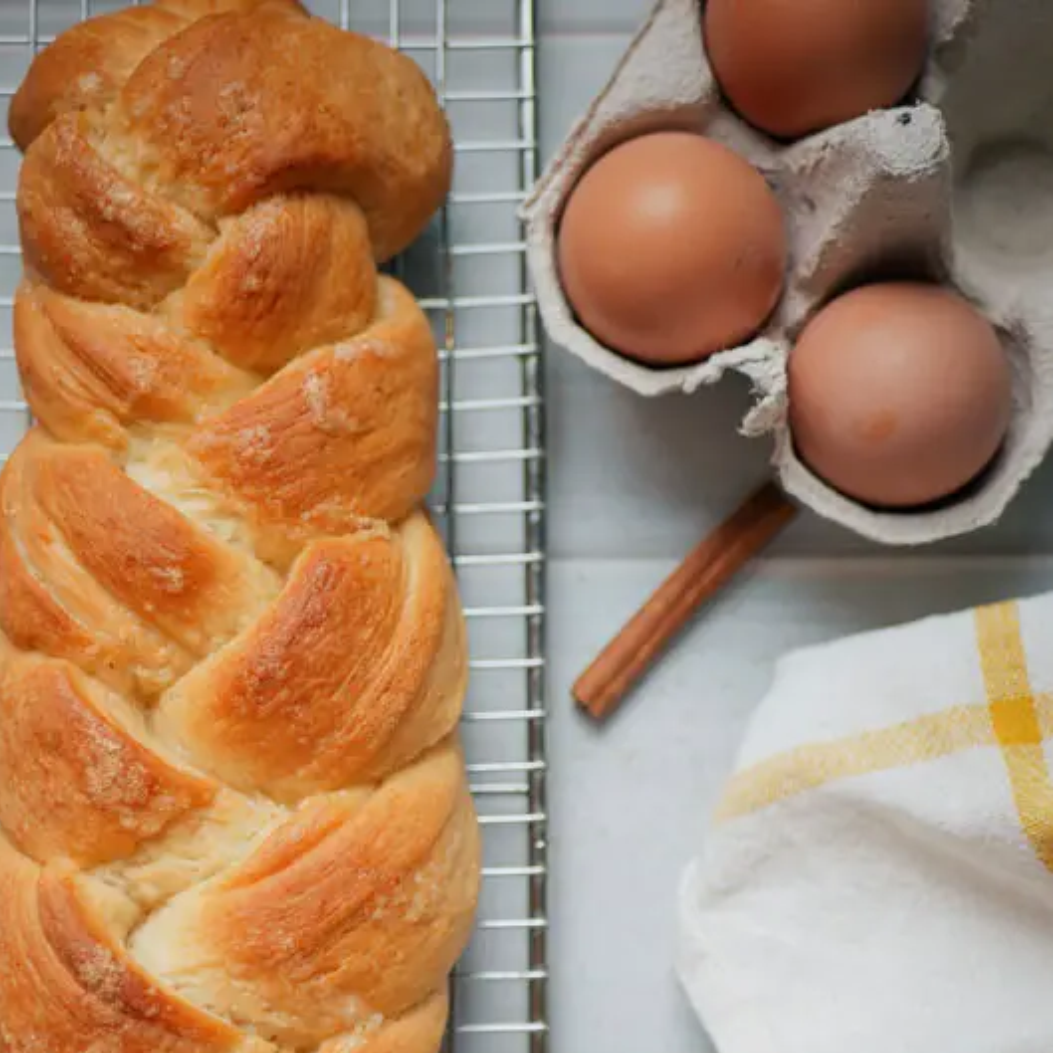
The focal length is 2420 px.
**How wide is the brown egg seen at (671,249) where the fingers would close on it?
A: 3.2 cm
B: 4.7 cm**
B

